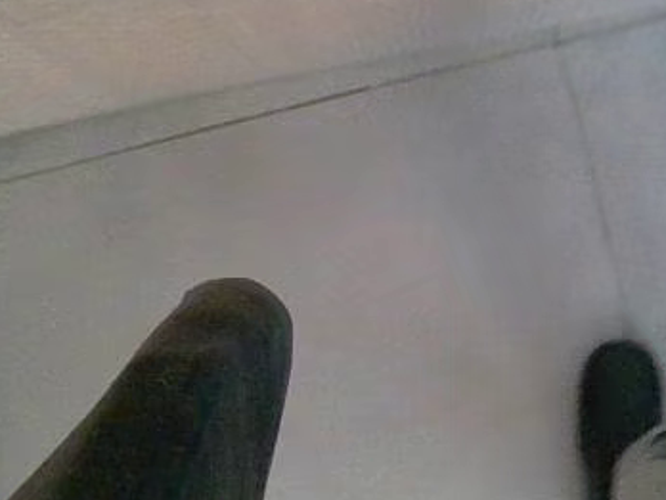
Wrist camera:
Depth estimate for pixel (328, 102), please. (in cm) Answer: 63.1
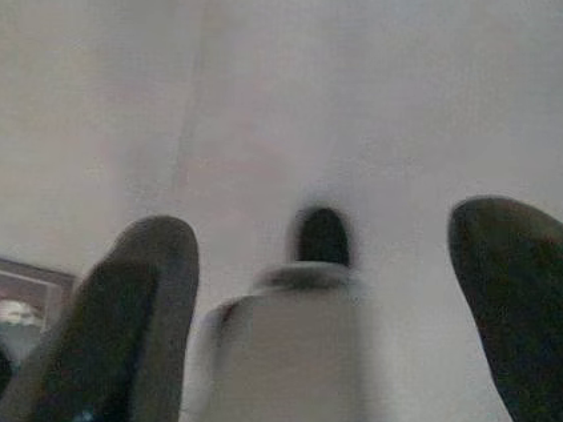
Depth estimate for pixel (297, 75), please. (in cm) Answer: 59.4
